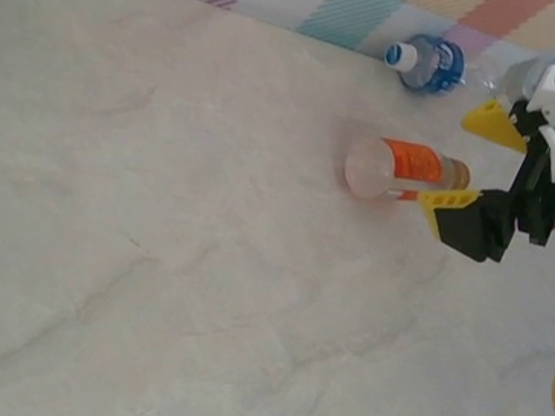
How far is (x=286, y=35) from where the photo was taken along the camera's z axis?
62.4 cm

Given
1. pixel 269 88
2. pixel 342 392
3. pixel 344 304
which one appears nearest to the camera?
pixel 342 392

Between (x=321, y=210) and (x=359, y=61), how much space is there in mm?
222

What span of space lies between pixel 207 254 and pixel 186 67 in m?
0.173

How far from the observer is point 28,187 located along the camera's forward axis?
396 millimetres

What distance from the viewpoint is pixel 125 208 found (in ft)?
1.426

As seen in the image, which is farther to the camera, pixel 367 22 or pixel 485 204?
pixel 367 22

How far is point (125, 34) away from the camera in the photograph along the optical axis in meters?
0.495

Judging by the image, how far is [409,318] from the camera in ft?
1.872

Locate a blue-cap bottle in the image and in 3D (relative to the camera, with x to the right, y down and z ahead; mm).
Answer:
[426,64], at (172, -166, 683)

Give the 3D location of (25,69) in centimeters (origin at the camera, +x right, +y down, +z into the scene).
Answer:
(-18.7, -10.3, 42.6)

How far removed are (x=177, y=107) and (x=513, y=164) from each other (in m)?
0.500

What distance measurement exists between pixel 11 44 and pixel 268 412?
33.0 centimetres

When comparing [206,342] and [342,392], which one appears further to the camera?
[342,392]

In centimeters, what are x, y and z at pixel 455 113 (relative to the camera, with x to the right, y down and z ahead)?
(22.8, -12.2, 76.8)

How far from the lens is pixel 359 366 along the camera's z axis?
0.512 m

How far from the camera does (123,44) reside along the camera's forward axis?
1.606 ft

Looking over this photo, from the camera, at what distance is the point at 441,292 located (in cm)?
61.2
